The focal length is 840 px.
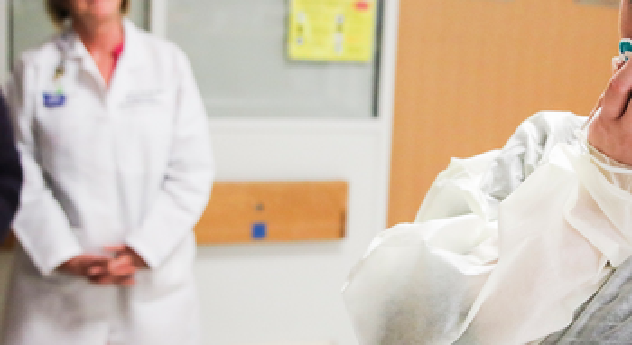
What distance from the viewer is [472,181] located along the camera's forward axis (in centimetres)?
103

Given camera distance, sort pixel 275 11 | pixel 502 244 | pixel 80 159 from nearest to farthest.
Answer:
pixel 502 244
pixel 80 159
pixel 275 11

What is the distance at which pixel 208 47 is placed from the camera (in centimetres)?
291

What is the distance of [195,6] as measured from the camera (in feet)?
9.42

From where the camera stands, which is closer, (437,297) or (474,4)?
(437,297)

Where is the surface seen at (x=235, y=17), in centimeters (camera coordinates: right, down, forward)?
(-26, -53, 291)

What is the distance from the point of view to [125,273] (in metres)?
2.33

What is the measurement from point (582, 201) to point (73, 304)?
5.81 feet

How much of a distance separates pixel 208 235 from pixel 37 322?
65 cm

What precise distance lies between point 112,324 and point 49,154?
48cm

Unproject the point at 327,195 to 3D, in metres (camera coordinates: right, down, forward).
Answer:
(0.05, 0.08, 2.97)

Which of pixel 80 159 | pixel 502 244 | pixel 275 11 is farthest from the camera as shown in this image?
pixel 275 11

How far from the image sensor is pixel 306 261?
3039 millimetres

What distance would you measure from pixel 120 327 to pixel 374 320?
1595 millimetres

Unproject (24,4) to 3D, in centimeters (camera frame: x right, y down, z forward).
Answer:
(-88, -52, 275)

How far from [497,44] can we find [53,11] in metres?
1.59

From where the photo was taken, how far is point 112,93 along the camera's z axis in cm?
235

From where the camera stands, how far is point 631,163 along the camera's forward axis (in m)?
0.84

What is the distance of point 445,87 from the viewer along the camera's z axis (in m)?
3.16

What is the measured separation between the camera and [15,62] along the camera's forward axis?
255cm

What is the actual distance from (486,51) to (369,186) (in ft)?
2.30

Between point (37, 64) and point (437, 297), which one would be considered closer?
point (437, 297)

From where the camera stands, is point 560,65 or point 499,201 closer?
point 499,201
